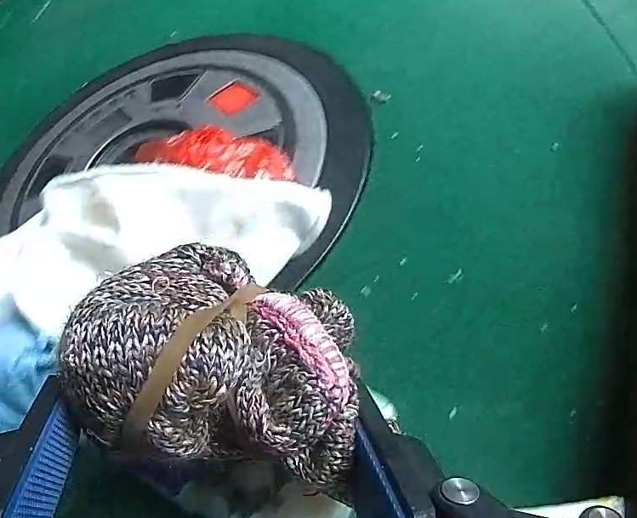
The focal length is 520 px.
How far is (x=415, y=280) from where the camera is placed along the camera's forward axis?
18.5 cm

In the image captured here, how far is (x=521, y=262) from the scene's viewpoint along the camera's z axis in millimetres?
180

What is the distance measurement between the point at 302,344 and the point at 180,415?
2.6 cm

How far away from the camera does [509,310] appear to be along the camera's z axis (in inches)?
6.74

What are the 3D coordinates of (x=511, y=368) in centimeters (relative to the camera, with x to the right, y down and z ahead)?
(6.4, 3.4, 16.0)

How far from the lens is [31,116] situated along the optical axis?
31.5 centimetres

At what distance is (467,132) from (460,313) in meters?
0.087

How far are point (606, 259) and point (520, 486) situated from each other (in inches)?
3.40

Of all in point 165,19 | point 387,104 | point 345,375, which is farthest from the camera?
point 165,19

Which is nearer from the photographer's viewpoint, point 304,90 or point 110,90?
point 304,90

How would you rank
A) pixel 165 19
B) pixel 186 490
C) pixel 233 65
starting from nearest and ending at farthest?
1. pixel 186 490
2. pixel 233 65
3. pixel 165 19

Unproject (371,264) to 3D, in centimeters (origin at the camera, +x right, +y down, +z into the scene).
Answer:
(1.9, 0.2, 19.3)

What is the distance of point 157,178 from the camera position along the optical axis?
0.570 feet

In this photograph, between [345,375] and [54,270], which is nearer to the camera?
[345,375]

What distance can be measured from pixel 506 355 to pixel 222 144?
0.129 meters

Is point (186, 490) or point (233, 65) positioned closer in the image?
point (186, 490)

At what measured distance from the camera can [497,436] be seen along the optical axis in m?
0.149

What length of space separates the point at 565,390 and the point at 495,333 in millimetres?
31

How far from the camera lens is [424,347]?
0.170m

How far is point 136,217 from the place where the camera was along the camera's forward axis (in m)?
0.168

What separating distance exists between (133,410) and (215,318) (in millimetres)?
23

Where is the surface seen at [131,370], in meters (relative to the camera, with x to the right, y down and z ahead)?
(-0.035, 0.021, 0.092)

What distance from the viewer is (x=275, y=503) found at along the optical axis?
12.7 cm
